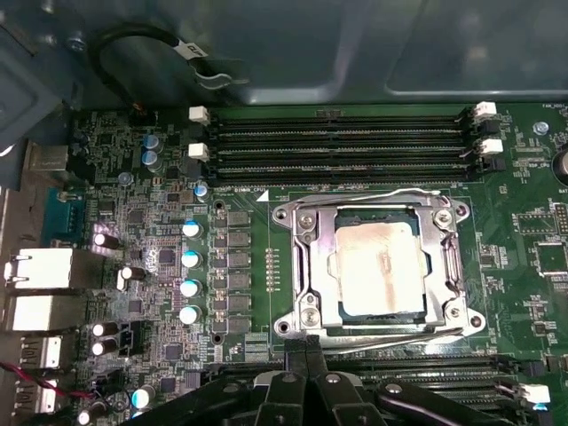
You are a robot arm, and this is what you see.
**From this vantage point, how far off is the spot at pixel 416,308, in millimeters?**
Around 165 millimeters.

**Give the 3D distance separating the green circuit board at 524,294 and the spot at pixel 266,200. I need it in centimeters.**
Around 13.9 centimeters.

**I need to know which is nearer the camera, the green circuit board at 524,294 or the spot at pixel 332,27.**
The spot at pixel 332,27.

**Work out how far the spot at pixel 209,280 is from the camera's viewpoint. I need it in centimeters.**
Around 17.4 centimeters.

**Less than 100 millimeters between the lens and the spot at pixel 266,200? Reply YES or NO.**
NO.

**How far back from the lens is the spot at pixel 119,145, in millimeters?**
Around 189 millimeters.

